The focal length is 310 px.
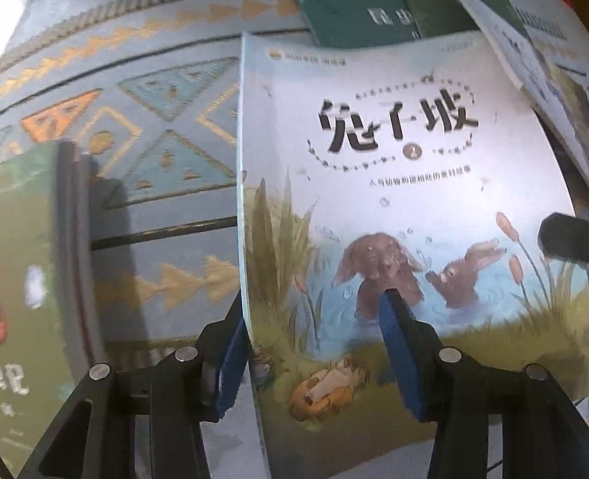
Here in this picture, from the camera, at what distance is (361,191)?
131 mm

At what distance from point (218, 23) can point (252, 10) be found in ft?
0.093

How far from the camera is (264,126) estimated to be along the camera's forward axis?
0.134 m

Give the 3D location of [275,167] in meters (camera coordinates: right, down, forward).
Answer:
(-0.008, -0.031, 0.129)

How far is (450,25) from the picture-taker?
18.2 centimetres

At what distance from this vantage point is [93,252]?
153mm

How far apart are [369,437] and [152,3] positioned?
12.57 inches

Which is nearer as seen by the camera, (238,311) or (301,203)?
(238,311)

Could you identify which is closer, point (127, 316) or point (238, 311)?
point (238, 311)

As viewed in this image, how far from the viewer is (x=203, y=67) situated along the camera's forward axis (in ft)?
0.557

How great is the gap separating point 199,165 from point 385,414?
6.19 inches

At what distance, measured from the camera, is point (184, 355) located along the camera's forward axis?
0.248 ft

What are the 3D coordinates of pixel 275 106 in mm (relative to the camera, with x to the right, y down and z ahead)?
(-10, -65, 139)

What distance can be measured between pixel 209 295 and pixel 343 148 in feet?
0.334

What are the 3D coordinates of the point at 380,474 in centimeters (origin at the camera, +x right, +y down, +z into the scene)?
(5.1, 15.3, 14.7)

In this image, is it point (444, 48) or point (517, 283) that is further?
point (444, 48)

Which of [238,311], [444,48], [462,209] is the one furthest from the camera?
[444,48]

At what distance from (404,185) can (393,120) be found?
36 millimetres

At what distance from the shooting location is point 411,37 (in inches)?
7.14

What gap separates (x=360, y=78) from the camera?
0.146m

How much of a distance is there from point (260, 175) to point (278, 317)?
58mm

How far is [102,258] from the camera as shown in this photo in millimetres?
153

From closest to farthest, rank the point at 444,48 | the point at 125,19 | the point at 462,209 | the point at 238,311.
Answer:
the point at 238,311, the point at 462,209, the point at 444,48, the point at 125,19
